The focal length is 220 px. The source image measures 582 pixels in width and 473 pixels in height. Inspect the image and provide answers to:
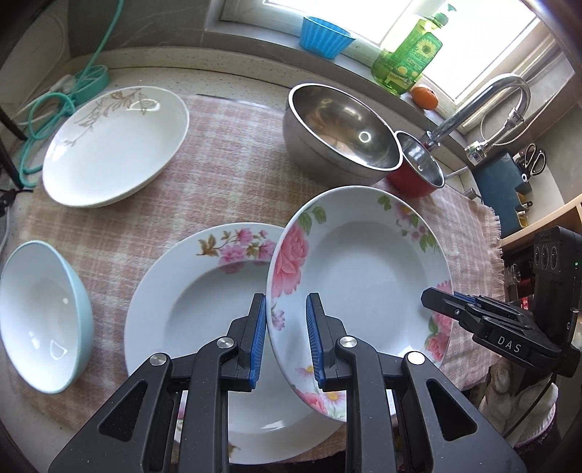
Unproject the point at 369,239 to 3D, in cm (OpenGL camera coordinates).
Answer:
(7.0, 0.2, -18.3)

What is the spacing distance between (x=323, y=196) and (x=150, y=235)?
15.1 centimetres

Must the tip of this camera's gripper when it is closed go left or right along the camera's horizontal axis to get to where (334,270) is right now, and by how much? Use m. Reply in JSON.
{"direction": "right", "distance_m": 0.036}

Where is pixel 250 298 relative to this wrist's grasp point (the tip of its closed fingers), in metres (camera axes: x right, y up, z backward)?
(-0.030, -0.011, -0.045)

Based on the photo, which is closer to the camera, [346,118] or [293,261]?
[293,261]

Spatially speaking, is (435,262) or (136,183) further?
(435,262)

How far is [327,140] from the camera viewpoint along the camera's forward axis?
0.238 meters

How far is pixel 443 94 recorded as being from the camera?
452 mm

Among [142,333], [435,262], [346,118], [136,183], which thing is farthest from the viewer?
[346,118]

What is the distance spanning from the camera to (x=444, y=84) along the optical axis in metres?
0.438

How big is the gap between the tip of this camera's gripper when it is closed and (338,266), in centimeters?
5.8

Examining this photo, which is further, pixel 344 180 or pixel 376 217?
pixel 344 180

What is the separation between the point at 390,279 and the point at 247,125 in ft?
0.790

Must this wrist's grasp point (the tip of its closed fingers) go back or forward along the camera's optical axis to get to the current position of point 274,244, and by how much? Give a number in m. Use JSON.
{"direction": "forward", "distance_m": 0.053}

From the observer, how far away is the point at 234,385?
0.067m

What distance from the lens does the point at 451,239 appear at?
33.5 cm

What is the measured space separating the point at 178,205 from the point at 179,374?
6.34 inches

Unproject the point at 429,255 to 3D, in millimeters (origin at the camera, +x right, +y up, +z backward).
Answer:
(136, -13, -183)

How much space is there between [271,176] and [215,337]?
17.0 cm

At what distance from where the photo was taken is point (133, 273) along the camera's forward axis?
15.7 centimetres

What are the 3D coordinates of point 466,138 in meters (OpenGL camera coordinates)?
(0.604, 0.348, -0.509)

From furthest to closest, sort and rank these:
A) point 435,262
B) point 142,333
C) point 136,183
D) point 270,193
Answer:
point 270,193 > point 435,262 > point 136,183 > point 142,333

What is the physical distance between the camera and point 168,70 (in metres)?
0.294

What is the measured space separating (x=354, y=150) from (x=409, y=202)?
138 millimetres

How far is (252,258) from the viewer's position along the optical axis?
17.5cm

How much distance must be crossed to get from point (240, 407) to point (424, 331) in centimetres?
17.2

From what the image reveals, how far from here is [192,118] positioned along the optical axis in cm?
23.0
